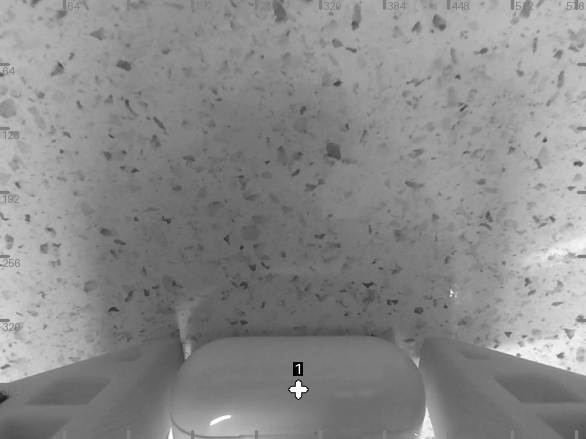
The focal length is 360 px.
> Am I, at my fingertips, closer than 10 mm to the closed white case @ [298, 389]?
no
